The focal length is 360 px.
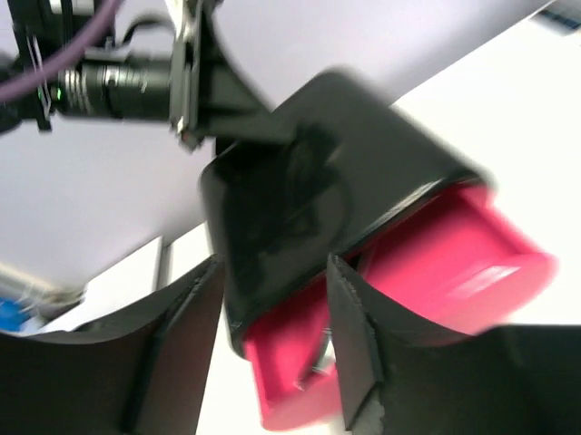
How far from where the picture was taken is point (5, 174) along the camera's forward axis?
56.7cm

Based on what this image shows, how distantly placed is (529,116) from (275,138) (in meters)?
0.308

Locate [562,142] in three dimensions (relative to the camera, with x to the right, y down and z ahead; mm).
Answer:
(278, -82, 360)

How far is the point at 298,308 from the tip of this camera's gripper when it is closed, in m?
0.105

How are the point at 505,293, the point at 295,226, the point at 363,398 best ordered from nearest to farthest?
the point at 363,398, the point at 505,293, the point at 295,226

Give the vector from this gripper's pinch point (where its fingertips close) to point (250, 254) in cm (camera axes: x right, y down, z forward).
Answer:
(-2.1, 0.5, 9.4)

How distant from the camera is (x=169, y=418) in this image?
0.081 meters

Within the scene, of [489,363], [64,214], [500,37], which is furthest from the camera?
[64,214]

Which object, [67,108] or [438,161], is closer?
[438,161]

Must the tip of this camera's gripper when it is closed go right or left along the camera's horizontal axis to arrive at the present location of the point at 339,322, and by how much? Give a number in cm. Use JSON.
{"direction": "right", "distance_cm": 2.1}

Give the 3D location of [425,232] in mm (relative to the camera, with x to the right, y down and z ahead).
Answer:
(89, 6, 235)

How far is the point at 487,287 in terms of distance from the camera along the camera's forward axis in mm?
187

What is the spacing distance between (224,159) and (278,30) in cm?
26.4

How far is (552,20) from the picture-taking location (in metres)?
0.456

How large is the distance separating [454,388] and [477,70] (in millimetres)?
548

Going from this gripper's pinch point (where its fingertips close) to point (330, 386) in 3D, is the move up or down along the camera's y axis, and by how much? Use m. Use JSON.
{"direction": "down", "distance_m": 0.076}

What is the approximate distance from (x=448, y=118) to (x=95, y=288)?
722 mm

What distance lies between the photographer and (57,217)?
0.642 metres

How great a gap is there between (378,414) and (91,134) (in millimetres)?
601

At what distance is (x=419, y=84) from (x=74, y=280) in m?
0.787

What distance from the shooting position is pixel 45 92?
27.5 centimetres

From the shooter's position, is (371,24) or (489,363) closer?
(489,363)

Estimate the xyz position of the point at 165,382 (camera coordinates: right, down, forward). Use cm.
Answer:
(-2.7, 3.5, 7.7)

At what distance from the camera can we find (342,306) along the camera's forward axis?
4.07 inches

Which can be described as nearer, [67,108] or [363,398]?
[363,398]

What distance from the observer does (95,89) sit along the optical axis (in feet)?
0.933

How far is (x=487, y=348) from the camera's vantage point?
35 millimetres
